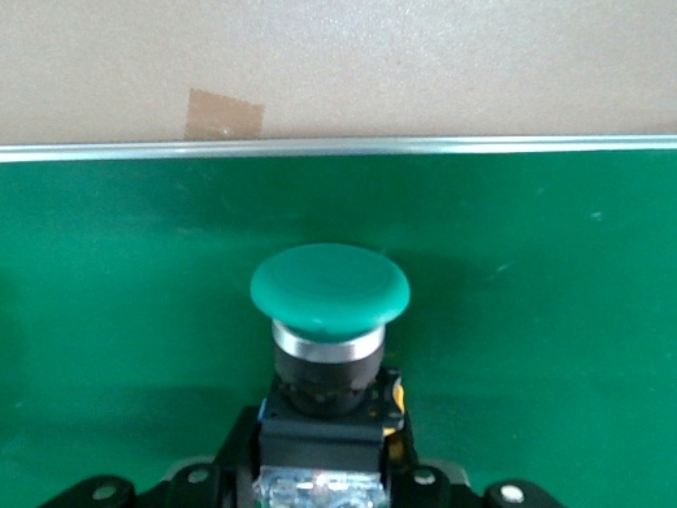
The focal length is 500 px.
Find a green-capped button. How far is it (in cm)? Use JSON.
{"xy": [329, 291], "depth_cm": 12.3}
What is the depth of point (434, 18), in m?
0.182
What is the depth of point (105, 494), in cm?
10.8
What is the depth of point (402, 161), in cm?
12.9
